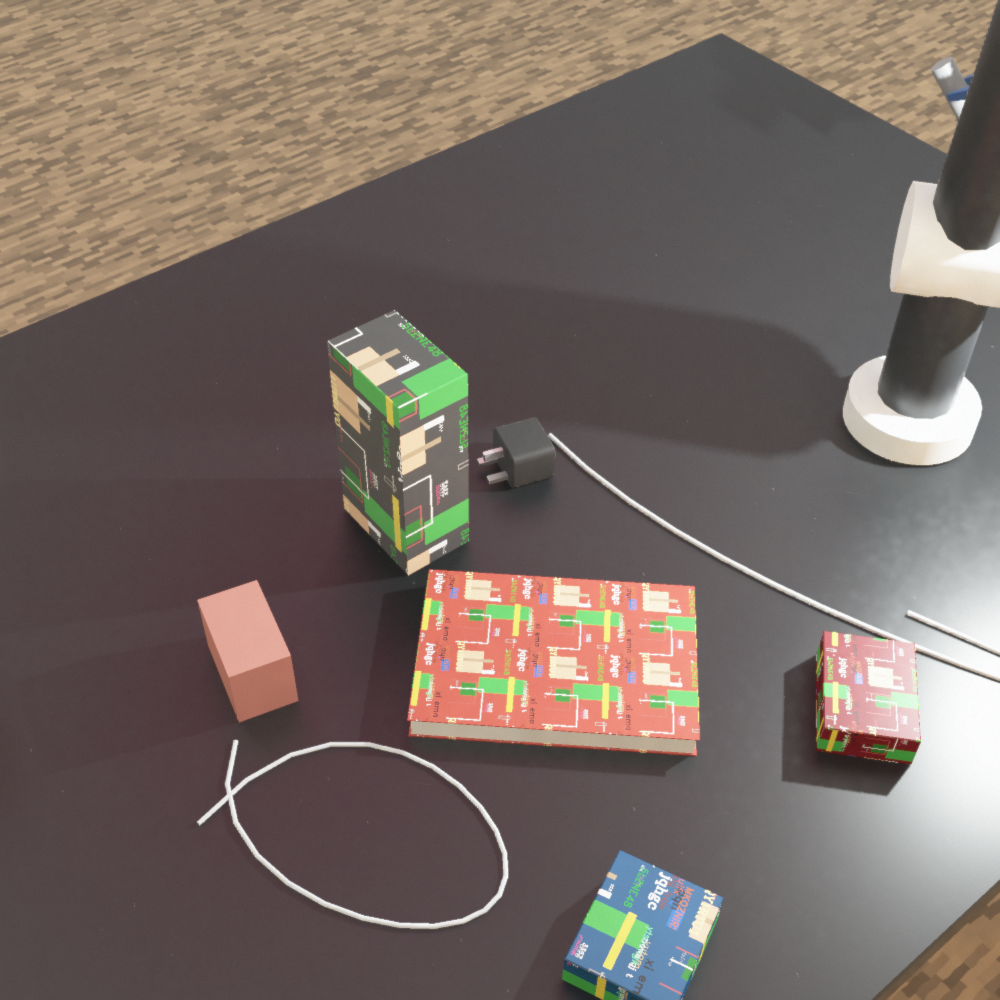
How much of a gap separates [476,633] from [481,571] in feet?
0.264

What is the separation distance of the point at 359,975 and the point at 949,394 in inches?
26.38

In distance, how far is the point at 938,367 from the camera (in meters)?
1.099

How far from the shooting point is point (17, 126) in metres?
2.672

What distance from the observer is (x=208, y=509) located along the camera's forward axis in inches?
43.57

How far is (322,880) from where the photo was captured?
2.885ft

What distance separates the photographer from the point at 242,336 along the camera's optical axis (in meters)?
1.260

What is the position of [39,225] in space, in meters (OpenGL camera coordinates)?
(-0.839, 0.500, -2.442)

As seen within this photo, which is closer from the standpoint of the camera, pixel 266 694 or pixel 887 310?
pixel 266 694

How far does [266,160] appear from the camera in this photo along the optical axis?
2.599 meters

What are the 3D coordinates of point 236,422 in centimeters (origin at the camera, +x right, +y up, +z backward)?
(-23.2, 6.8, -117.9)

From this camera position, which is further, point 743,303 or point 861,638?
point 743,303

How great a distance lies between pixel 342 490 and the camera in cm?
112.3

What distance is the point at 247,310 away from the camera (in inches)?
50.66

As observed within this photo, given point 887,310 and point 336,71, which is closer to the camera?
point 887,310

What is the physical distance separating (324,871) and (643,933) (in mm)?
213

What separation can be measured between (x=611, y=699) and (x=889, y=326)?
1.756ft
